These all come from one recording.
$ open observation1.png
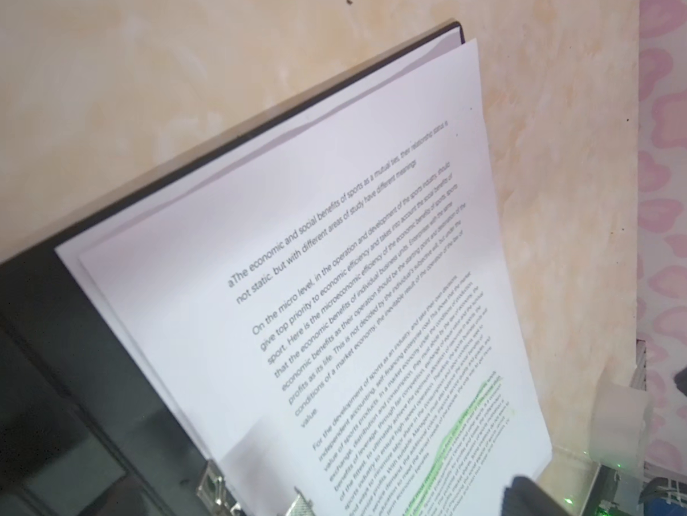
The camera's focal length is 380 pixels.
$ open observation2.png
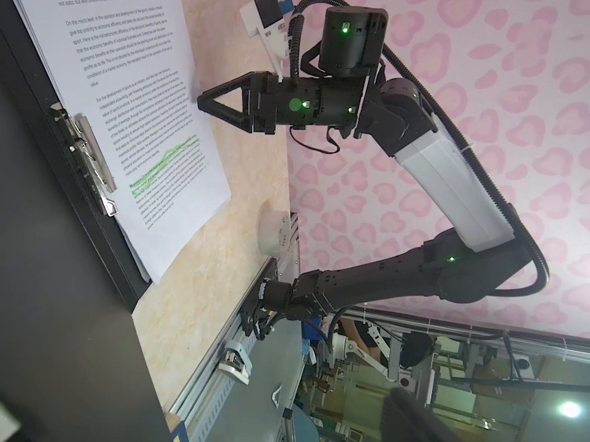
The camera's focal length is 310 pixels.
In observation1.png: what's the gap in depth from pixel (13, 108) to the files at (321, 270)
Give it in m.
0.068
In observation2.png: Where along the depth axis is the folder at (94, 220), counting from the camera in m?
0.262
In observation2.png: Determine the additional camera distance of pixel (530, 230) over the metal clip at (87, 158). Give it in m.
0.603
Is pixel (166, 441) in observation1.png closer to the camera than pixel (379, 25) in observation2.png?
yes
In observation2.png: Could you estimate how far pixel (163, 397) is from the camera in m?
0.383
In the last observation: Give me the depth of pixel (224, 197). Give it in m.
0.502
